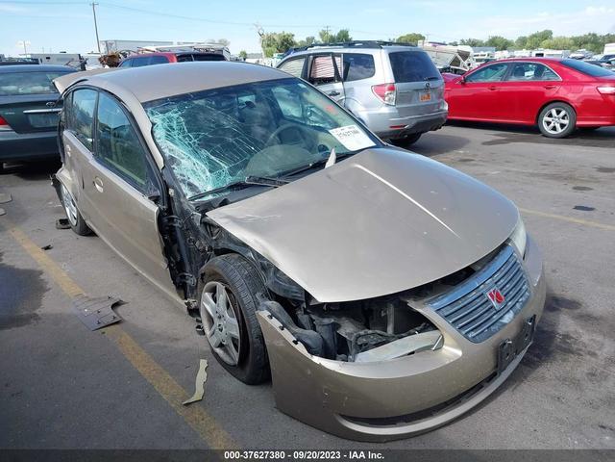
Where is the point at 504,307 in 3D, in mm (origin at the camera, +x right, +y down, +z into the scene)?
(971, 376, 2352)

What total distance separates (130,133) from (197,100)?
0.52 metres

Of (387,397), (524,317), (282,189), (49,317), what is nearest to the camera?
(387,397)

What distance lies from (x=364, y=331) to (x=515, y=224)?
1190 mm

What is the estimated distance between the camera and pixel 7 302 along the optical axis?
12.7 feet

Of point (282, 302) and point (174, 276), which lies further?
point (174, 276)

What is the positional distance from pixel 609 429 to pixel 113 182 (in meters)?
3.41

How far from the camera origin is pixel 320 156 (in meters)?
3.36

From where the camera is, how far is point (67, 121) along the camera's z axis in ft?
15.8

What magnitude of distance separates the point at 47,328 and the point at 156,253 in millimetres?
1082

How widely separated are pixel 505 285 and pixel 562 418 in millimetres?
731

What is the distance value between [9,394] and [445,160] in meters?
7.01

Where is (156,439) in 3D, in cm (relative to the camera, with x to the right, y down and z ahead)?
(-76, 105, 242)

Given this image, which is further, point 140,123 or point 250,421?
point 140,123

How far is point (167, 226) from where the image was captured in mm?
3014

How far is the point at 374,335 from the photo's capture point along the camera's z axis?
7.26ft

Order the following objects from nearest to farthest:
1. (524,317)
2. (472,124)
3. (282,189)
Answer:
(524,317) < (282,189) < (472,124)

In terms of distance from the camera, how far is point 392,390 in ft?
6.66

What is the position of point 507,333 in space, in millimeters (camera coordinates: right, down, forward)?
(961, 491, 2295)

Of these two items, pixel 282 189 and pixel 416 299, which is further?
pixel 282 189

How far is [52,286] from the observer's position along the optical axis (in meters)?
4.14

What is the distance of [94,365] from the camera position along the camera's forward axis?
9.94 ft

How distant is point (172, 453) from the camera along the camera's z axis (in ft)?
7.64
